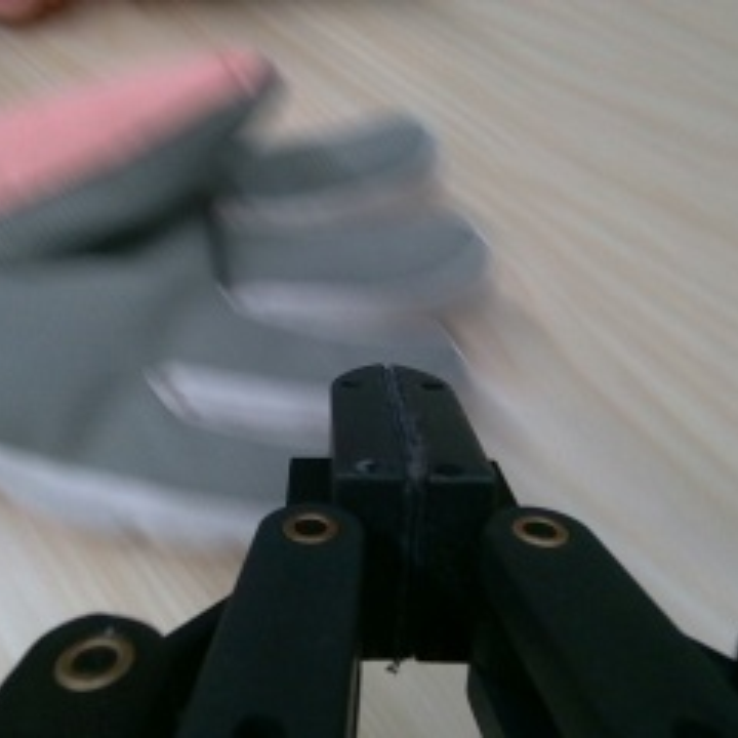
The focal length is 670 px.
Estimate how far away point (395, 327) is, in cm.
15.7
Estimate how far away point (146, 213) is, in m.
0.155
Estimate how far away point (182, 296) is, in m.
0.154
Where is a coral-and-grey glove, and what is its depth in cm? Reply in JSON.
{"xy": [53, 299], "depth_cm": 14.8}
